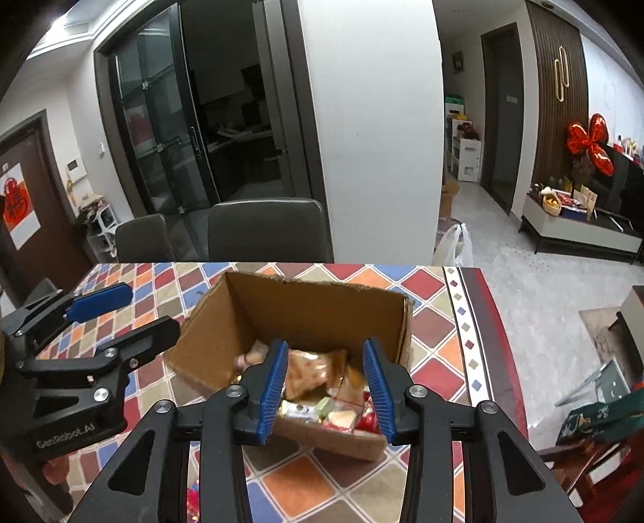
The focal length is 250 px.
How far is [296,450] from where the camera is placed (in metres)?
0.256

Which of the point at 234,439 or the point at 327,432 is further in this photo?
the point at 327,432

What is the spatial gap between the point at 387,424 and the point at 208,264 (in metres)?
0.629

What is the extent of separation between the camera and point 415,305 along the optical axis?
0.419 metres

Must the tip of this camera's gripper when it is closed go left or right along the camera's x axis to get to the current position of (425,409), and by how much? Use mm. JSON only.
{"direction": "right", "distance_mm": 31}

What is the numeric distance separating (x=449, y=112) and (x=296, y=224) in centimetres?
357.9

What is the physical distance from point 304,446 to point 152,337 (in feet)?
0.812

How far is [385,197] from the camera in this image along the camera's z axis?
118.6 cm

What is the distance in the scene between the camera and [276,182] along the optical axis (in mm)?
3058

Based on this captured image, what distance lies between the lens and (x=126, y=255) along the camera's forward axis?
30.11 inches

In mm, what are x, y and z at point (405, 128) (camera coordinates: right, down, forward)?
(359, -671, 931)

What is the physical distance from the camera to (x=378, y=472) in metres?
0.222

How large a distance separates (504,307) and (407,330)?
1414 mm

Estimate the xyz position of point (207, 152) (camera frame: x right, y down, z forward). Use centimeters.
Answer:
(-73.1, -77.0, 126.5)

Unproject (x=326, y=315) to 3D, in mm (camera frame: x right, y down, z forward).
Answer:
(1, 46, 297)

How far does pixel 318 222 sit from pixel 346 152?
687mm

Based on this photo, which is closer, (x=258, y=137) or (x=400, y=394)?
(x=400, y=394)

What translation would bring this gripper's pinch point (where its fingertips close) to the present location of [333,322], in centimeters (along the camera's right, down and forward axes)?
(0.9, 1.9, 17.2)

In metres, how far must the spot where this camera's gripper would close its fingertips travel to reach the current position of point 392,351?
0.193

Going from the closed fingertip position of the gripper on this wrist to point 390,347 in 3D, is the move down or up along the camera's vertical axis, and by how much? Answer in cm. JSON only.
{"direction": "down", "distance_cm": 5.0}

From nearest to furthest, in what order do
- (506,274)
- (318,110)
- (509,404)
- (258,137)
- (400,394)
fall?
(400,394), (509,404), (318,110), (506,274), (258,137)

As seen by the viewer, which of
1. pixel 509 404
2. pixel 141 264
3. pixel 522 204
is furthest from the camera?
pixel 522 204

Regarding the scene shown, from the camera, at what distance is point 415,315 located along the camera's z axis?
1.320ft

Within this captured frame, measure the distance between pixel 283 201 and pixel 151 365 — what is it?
1.585 feet

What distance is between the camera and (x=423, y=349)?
13.76 inches

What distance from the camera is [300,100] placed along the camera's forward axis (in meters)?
0.919

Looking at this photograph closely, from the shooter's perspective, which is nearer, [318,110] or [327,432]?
[327,432]
